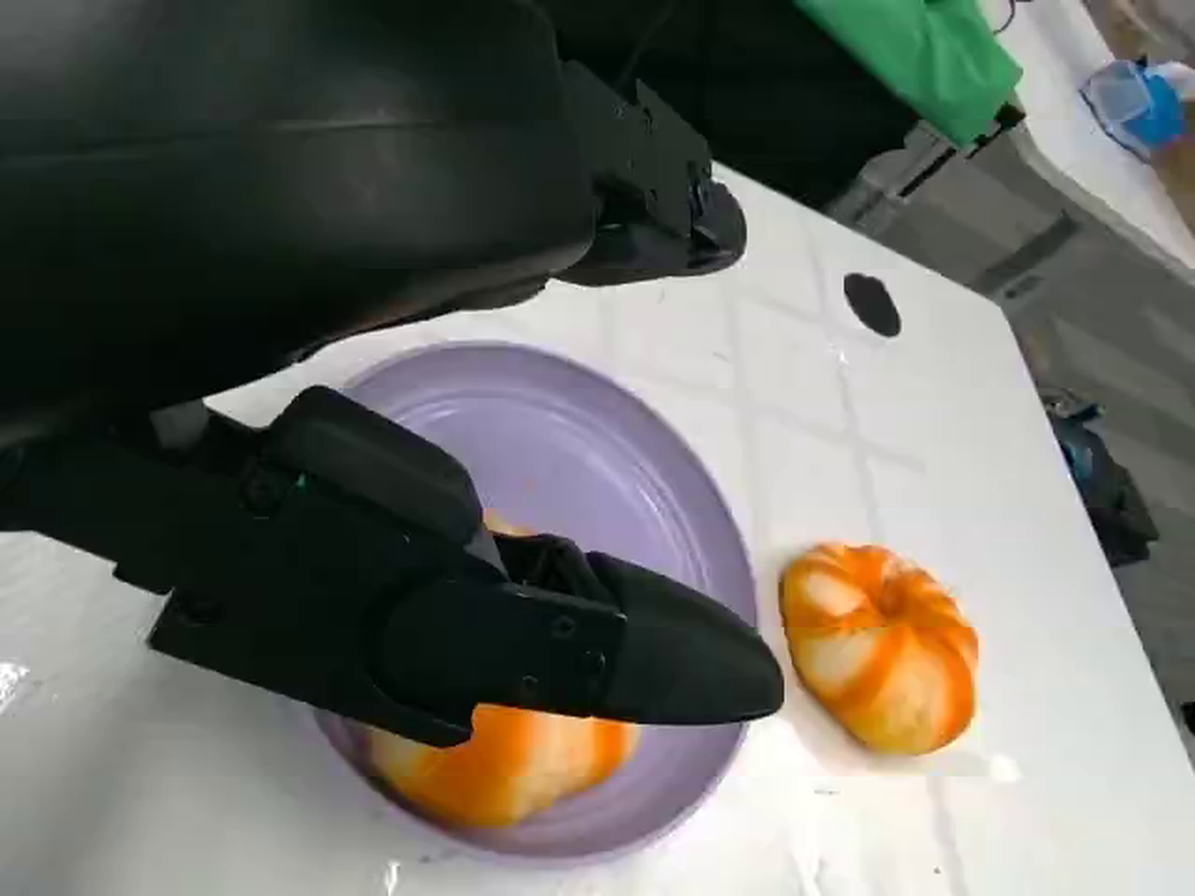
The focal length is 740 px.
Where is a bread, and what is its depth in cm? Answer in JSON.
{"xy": [495, 766], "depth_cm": 21.7}
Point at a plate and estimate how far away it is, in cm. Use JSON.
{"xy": [617, 486], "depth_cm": 33.1}
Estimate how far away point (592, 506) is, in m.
0.321
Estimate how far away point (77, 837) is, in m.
0.192
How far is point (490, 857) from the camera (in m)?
0.212
